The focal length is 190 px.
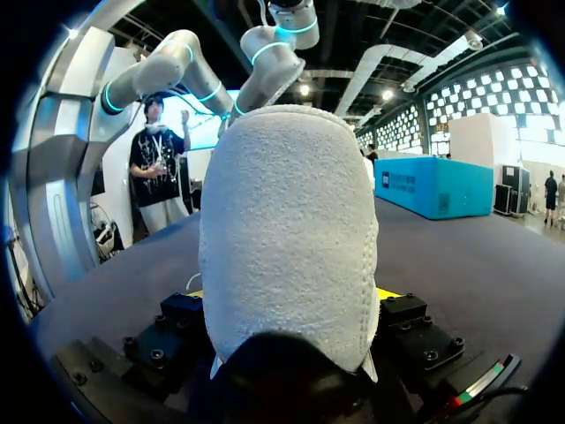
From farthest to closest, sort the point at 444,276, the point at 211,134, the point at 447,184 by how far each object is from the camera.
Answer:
the point at 211,134
the point at 447,184
the point at 444,276

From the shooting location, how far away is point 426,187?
0.346 metres

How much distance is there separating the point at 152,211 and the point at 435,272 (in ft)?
5.258

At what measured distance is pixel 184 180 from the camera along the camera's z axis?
252.3cm

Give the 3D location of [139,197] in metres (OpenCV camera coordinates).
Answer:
(-1.208, -0.152, 1.060)

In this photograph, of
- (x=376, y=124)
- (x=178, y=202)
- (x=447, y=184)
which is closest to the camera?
(x=447, y=184)

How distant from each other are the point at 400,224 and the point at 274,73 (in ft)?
1.322

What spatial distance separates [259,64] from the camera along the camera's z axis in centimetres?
29.3

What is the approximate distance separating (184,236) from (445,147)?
22.451ft

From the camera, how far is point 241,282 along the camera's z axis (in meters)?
0.044

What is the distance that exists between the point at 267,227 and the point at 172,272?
8.55 inches

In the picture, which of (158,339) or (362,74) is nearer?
(158,339)

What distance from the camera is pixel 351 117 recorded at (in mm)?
6543

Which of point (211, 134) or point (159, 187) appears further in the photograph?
point (211, 134)

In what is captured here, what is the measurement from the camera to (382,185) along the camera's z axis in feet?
1.950

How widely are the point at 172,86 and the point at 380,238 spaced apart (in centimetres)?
58.5

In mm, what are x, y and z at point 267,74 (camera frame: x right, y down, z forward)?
(-59, -299, 304)

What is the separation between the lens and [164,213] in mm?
1233

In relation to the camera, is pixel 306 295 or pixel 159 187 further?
pixel 159 187

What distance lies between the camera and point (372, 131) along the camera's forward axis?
651.4 cm

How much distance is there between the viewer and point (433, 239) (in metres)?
0.240

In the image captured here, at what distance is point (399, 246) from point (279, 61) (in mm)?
406

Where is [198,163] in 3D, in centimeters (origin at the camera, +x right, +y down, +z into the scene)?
(-185.9, -102.3, 312.9)
